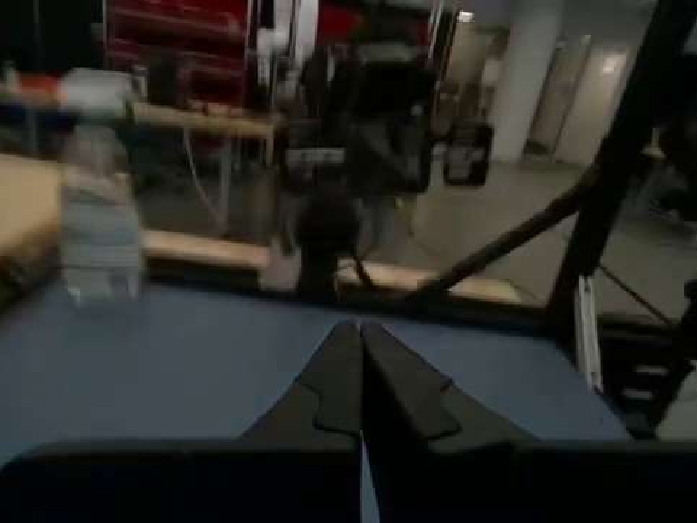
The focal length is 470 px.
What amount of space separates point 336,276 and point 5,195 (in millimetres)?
624

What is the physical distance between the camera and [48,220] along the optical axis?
29.25 inches

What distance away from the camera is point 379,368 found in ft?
0.270

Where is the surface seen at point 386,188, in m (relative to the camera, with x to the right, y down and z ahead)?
(0.029, -0.056, 0.361)

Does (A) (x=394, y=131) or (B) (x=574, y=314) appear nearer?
(A) (x=394, y=131)

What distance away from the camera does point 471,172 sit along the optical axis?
42.3cm

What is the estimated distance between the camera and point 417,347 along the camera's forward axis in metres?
0.645

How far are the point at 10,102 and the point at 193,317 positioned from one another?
2948 mm

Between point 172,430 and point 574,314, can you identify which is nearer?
point 172,430

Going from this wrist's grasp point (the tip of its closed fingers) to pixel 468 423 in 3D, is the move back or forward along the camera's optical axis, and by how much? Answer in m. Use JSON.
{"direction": "back", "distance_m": 0.047}

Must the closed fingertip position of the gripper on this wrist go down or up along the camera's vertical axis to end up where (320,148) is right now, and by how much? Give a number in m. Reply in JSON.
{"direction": "up", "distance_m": 0.115}

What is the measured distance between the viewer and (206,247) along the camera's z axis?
0.809 metres

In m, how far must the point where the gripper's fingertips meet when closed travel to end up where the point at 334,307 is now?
0.602

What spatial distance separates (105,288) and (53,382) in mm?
168

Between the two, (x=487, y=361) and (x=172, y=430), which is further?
(x=487, y=361)

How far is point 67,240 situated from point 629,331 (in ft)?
2.748

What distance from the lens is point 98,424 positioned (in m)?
0.414

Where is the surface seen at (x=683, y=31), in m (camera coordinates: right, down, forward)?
(0.388, -0.267, 0.561)

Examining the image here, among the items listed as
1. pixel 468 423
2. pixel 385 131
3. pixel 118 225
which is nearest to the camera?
pixel 468 423

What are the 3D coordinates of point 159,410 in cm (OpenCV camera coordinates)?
(-18.5, 14.5, 44.6)

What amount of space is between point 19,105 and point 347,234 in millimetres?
2975

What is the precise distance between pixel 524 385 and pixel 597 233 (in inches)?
9.20

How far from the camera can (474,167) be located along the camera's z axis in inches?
16.58

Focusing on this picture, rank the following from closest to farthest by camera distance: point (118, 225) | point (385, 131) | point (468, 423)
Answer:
point (468, 423) < point (385, 131) < point (118, 225)

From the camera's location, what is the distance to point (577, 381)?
0.639m

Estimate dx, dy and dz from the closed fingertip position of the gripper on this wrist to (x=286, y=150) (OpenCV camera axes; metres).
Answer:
(-0.057, -0.113, 0.283)

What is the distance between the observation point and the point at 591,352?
64.5cm
